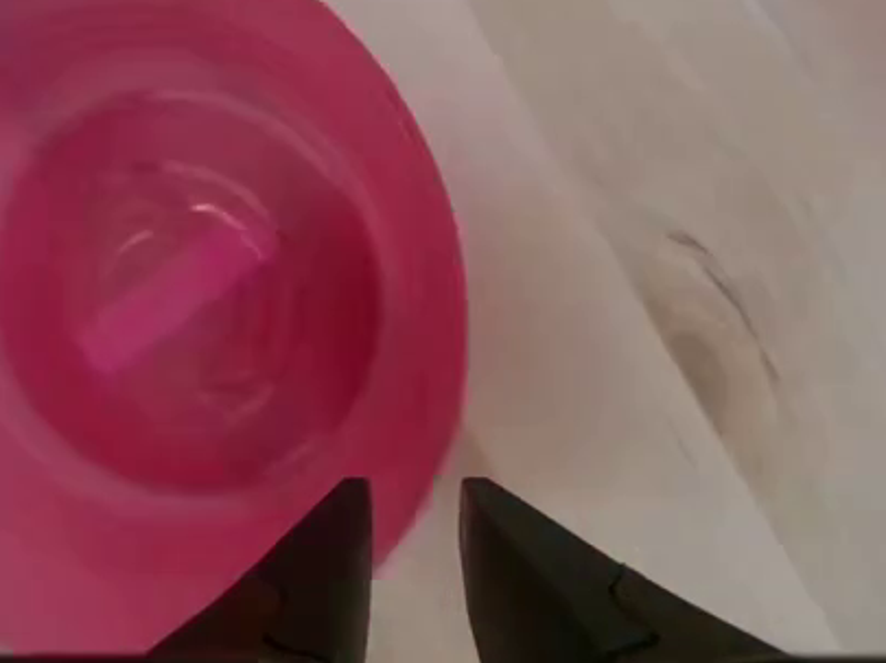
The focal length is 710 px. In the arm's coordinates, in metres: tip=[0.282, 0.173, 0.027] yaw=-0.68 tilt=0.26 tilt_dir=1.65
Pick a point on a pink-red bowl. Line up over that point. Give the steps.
Pink-red bowl: pixel (101, 313)
Where the gripper would land: (445, 442)
Gap right in the image ≈ -0.075 m
Gap up in the image ≈ 0.026 m
Image right, in the arm's axes = (cos(yaw), sin(yaw)) = (cos(-0.68), sin(-0.68)) = (0.778, -0.629)
Image up, in the arm's axes = (-sin(yaw), cos(yaw)) = (0.629, 0.778)
Move = gap right × image right + gap up × image up = -0.075 × (0.778, -0.629) + 0.026 × (0.629, 0.778) = (-0.042, 0.067) m
Goal = tip + move = (0.282, 0.173) + (-0.042, 0.067) = (0.240, 0.240) m
Length of the move = √((-0.042)² + 0.067²) = 0.079 m
Already lined up (within 0.02 m)? 0.079 ≥ 0.02, so no
